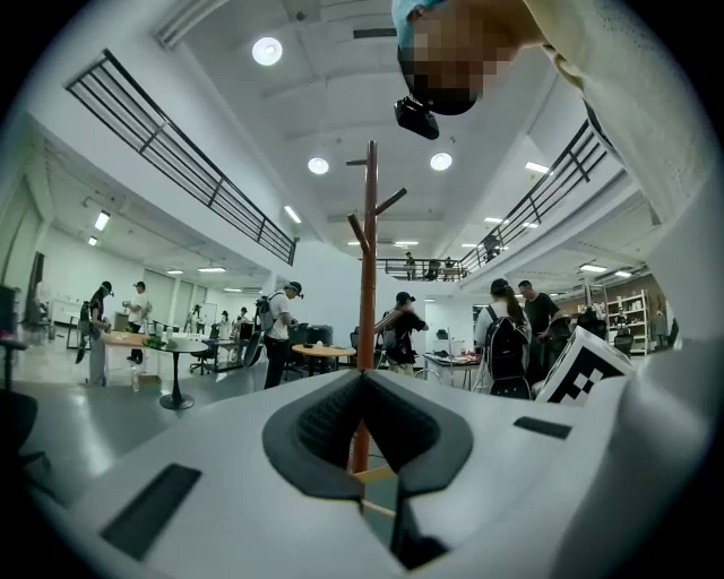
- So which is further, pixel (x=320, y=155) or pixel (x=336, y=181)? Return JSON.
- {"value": "pixel (x=336, y=181)"}
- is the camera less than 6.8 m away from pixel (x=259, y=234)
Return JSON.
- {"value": true}
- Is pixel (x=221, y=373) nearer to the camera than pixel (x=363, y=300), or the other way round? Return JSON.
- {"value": "pixel (x=363, y=300)"}
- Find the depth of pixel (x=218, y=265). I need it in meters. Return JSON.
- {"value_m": 3.97}
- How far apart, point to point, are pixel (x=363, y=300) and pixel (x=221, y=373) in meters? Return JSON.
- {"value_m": 4.05}
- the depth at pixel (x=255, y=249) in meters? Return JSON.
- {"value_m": 3.71}
